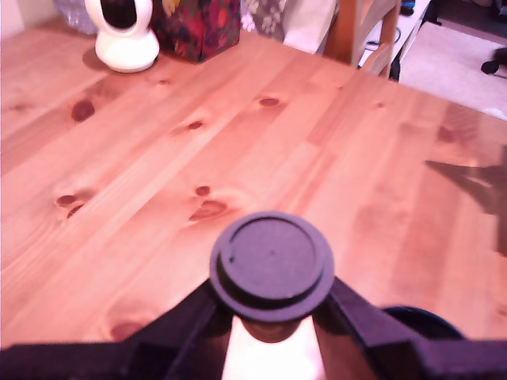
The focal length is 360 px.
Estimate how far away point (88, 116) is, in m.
0.424
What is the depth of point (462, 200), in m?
0.387
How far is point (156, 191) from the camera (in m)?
0.360
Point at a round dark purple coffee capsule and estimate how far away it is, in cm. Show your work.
Location: (272, 273)
Endpoints: (210, 264), (333, 269)
Apparent size = √((333 − 210)² + (269 − 264)²) = 123 px
Actual size ≈ 3.2 cm
Depth = focal length × actual size ÷ apparent size = 360 × 3.2 ÷ 123 = 9.4 cm
